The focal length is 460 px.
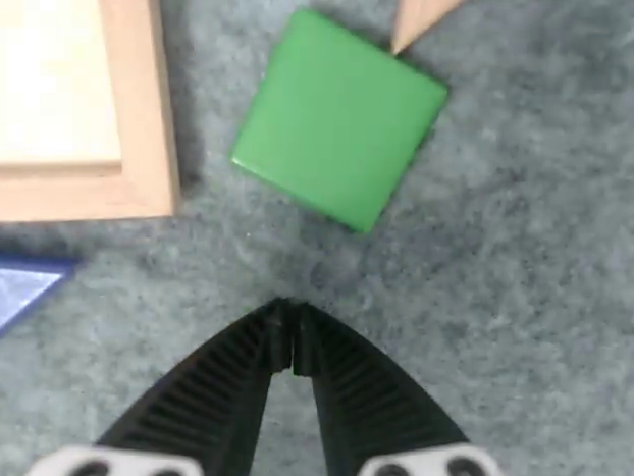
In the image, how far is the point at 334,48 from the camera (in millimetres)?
91

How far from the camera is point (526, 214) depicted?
112 millimetres

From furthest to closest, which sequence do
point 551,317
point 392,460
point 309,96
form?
point 551,317, point 309,96, point 392,460

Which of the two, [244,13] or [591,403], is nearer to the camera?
[244,13]

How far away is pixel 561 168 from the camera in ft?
0.357

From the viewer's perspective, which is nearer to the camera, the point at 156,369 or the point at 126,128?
the point at 126,128

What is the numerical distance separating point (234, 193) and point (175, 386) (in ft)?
0.145

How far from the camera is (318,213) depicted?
0.110 m

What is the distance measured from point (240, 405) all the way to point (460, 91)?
81 mm

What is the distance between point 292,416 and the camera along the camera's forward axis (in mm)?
124

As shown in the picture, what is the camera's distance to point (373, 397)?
0.090m

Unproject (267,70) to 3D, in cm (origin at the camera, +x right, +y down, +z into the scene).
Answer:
(-1.0, -3.4, 9.4)

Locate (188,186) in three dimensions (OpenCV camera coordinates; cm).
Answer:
(-3.0, -1.2, 10.7)

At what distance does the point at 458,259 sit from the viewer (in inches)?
4.48

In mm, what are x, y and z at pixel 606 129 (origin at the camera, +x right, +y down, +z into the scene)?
(66, -25, 107)

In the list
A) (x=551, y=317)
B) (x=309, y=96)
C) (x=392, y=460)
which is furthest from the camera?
(x=551, y=317)

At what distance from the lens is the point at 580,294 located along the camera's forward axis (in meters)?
0.118

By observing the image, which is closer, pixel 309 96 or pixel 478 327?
pixel 309 96

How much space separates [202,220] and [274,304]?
27 mm

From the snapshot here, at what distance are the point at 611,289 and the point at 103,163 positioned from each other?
12.6 centimetres

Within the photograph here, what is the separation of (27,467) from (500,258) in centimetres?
14.0

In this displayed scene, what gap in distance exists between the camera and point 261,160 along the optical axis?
0.097m

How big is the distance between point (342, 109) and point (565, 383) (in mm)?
94
